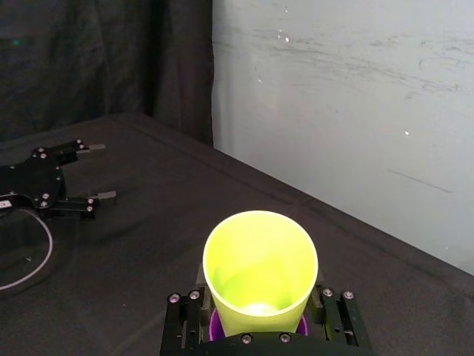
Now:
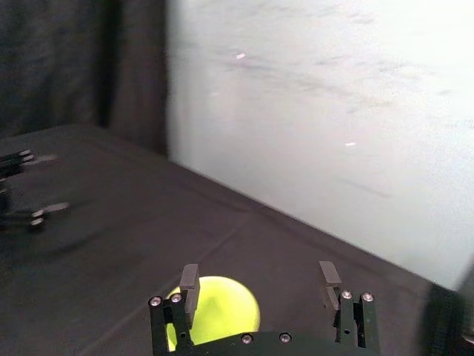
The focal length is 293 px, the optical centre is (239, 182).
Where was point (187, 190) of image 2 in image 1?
[231, 179]
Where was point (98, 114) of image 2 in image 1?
[145, 103]
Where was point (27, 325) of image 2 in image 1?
[83, 305]
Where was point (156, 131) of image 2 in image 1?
[200, 119]
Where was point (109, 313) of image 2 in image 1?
[155, 300]
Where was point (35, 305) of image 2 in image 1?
[90, 287]
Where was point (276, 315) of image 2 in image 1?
hidden
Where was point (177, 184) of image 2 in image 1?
[221, 173]
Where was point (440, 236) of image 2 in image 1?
out of view
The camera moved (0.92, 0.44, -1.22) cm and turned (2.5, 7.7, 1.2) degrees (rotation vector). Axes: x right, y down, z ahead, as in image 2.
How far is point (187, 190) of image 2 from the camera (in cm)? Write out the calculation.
In image 1: (231, 179)
Lens distortion: small
Corrected for the turn = (231, 179) rotated by (-2.5, -7.7, -1.2) degrees = (191, 192)
Parallax in x = 191 - 187 = 4 px, too small to triangulate
Depth ≈ 51.9 cm
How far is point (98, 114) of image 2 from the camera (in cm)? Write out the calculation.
In image 1: (145, 103)
Lens distortion: small
Corrected for the turn = (145, 103) rotated by (-2.5, -7.7, -1.2) degrees = (99, 115)
Parallax in x = 99 - 98 = 1 px, too small to triangulate
Depth ≈ 79.1 cm
